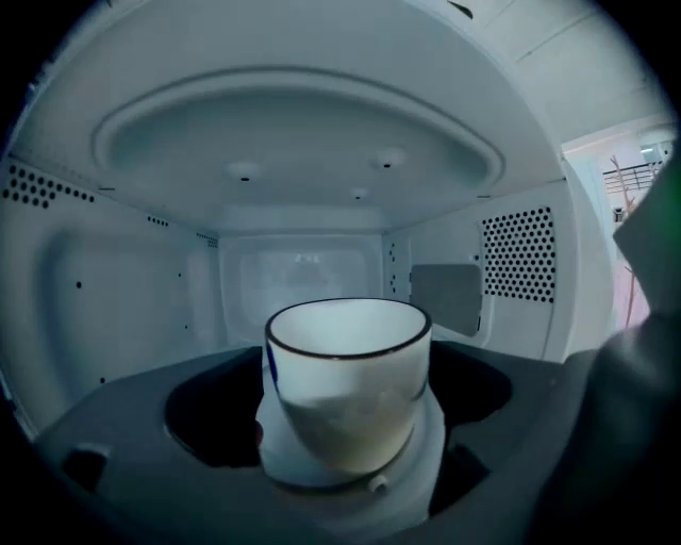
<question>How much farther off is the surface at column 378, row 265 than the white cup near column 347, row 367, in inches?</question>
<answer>9.3 inches.</answer>
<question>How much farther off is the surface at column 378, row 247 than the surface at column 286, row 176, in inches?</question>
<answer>7.5 inches.</answer>
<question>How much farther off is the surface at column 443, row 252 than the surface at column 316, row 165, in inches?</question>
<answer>2.3 inches.</answer>
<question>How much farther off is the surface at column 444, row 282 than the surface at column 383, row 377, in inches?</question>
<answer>3.5 inches.</answer>
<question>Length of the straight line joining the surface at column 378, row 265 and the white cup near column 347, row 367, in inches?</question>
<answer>10.0 inches.</answer>
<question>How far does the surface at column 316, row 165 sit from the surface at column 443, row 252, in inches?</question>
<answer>6.3 inches.</answer>
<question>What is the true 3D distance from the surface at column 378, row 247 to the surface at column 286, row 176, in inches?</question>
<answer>8.9 inches.</answer>
